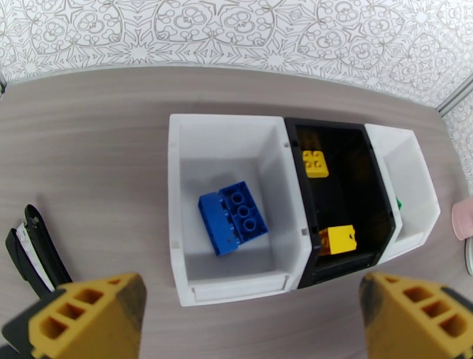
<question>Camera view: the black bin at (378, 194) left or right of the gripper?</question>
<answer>right</answer>
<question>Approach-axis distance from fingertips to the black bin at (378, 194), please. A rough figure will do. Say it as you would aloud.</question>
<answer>one hundred sixty-five millimetres</answer>
